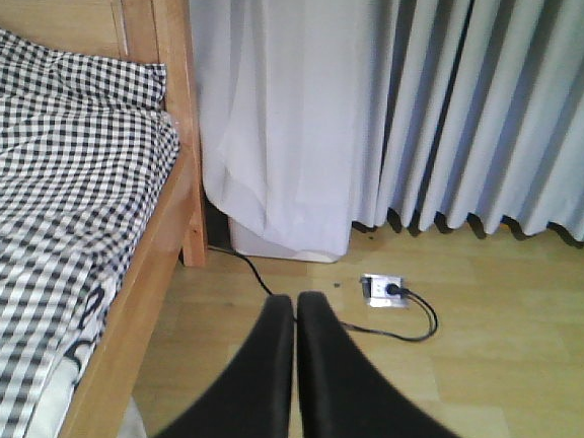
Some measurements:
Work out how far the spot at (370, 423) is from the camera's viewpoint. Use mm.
70 mm
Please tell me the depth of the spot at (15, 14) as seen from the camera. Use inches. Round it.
42 in
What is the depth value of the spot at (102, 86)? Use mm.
1087 mm
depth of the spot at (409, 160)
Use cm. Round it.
152 cm
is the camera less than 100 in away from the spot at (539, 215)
yes
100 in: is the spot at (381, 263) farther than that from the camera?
no
